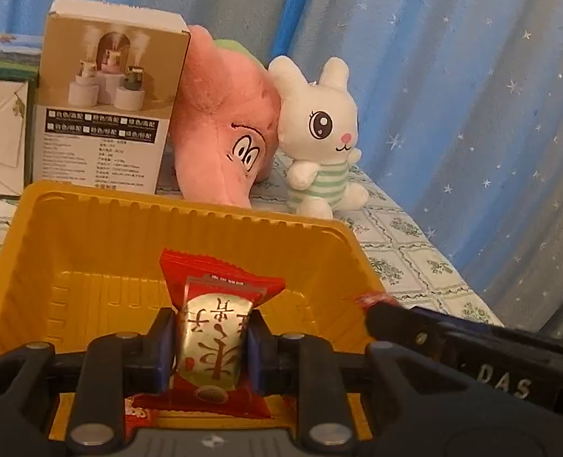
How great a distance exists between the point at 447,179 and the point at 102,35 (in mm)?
752

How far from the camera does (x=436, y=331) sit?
0.526 ft

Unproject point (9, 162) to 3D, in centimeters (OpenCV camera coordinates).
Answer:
(-25.0, -6.2, 31.3)

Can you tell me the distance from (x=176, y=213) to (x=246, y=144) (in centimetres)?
16.2

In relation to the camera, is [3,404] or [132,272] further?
[132,272]

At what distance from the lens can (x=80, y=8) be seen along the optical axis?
0.999 ft

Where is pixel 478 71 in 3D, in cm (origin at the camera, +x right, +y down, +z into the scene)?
(41.0, -30.7, 71.1)

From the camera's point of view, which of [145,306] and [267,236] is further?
[267,236]

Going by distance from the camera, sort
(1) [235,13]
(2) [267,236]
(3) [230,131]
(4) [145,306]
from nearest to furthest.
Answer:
(4) [145,306] < (2) [267,236] < (3) [230,131] < (1) [235,13]

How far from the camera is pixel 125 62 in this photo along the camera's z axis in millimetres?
327

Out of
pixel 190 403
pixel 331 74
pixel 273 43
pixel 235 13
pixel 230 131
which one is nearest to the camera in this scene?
pixel 190 403

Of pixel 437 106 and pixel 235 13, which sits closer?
pixel 235 13

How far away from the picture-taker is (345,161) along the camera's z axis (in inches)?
18.64

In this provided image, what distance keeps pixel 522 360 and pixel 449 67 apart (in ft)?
2.40

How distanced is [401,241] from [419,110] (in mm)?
345

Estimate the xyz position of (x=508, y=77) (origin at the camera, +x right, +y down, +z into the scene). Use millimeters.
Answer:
(481, -299, 703)

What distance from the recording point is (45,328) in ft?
0.80

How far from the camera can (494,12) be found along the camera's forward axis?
2.103 ft

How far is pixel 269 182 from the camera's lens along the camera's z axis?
0.54 m

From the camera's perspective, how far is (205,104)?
0.41 metres

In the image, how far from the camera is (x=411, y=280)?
471 millimetres

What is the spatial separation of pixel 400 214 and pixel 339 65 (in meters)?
0.25

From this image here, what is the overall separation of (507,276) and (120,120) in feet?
3.74
